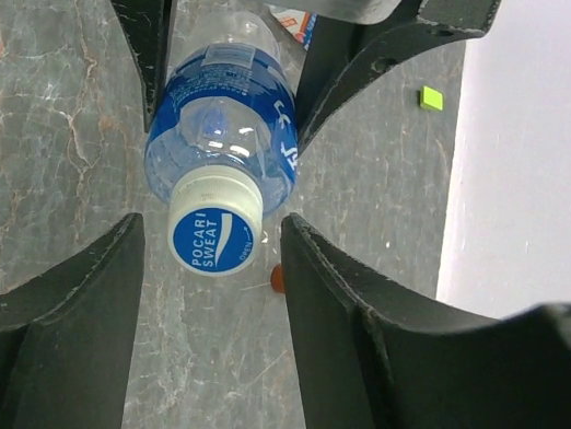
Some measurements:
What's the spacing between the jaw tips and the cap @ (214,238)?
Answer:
I'd put it at 8 mm.
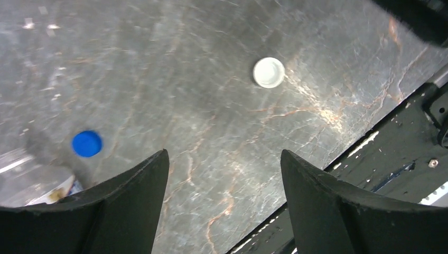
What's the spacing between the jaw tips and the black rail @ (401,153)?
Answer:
I'd put it at 244 mm.
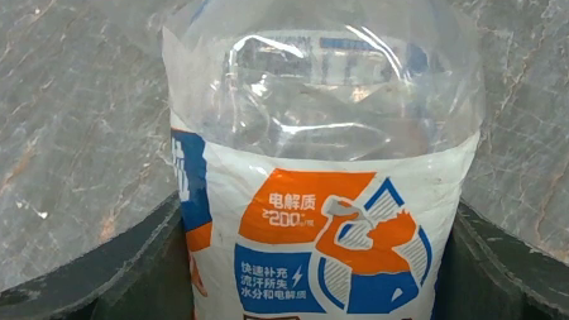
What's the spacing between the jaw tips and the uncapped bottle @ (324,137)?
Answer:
I'd put it at 59 mm.
